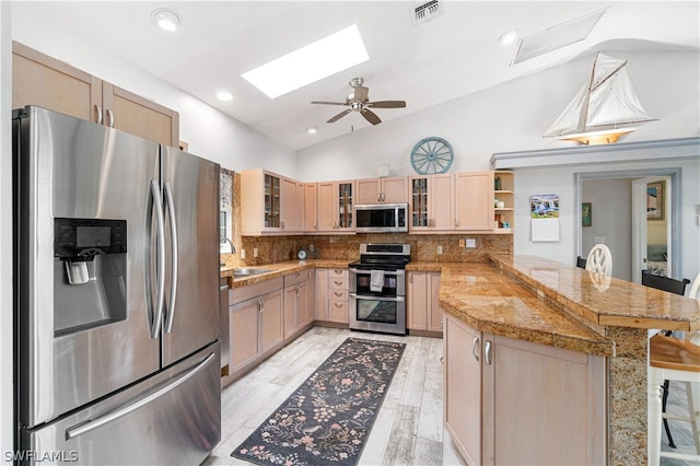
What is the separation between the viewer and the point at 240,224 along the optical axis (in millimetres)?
3777

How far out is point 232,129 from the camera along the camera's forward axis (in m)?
3.66

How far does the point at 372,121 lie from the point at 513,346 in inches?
110

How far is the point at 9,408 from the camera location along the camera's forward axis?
99 centimetres

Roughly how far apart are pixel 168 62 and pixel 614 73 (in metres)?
4.57

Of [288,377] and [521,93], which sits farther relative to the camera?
[521,93]

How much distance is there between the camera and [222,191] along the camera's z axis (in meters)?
3.52

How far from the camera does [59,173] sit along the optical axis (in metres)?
1.10

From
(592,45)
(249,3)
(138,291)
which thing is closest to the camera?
(138,291)

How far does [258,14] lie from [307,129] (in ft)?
7.68

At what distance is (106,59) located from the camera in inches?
87.5

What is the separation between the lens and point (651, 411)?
132 centimetres

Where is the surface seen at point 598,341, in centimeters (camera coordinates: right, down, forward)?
(95, 41, 117)

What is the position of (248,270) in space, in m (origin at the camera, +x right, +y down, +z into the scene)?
(-1.22, 0.45, 3.70)

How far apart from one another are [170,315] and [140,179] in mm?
653

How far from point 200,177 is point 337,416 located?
1881 mm

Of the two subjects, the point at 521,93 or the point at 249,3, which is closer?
the point at 249,3

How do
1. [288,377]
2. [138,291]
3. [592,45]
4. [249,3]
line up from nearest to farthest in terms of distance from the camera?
[138,291], [249,3], [288,377], [592,45]

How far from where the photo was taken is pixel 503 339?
4.66 ft

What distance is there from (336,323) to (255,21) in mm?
3519

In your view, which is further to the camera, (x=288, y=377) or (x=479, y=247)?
(x=479, y=247)

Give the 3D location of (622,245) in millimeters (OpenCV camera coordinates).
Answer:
(4757, 219, 5359)

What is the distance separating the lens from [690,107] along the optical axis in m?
3.71
